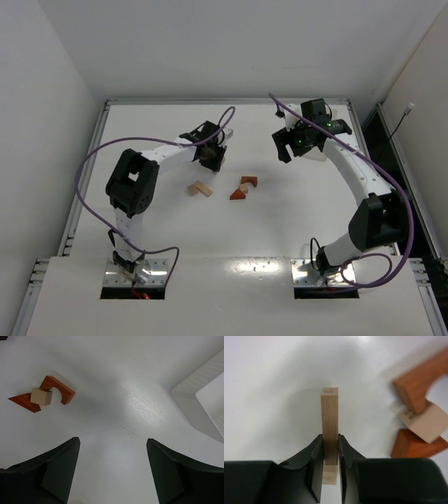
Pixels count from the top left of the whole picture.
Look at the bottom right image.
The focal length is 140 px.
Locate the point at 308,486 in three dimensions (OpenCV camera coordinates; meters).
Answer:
(-0.013, 0.031, 0.063)

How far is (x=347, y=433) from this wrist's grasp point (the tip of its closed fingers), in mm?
24

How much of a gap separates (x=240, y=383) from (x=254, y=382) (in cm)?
1.7

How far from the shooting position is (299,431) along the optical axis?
0.540ft

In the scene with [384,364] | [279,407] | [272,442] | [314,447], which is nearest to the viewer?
[314,447]

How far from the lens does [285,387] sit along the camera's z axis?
0.467 feet

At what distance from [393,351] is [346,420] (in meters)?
0.081

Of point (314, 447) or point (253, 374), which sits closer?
point (314, 447)

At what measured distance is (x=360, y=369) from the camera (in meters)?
0.131

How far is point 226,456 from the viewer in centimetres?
18.8

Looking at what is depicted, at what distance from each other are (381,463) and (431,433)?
12.0 centimetres

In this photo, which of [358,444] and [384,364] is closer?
[384,364]

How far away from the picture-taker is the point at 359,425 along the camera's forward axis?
0.157 m

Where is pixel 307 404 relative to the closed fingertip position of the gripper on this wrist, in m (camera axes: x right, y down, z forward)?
(-0.026, -0.035, 0.001)

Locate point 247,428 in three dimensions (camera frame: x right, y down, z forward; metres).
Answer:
(-0.110, 0.010, 0.166)

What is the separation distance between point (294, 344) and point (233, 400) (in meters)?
0.095

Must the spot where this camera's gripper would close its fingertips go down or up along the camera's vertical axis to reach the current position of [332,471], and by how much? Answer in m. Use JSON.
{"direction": "down", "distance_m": 0.043}

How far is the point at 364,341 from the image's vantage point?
0.122 meters

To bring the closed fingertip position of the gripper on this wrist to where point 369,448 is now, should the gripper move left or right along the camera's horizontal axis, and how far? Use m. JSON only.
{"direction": "right", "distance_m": 0.047}

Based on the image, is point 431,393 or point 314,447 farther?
point 431,393

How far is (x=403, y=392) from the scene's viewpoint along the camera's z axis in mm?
119

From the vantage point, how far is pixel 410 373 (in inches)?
4.74

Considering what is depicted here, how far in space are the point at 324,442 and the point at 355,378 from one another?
2.73 inches

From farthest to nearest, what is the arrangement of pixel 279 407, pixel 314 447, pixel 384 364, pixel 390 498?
pixel 279 407
pixel 384 364
pixel 314 447
pixel 390 498

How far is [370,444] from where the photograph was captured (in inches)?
6.63

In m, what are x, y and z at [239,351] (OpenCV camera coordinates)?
(-0.093, -0.066, 0.129)
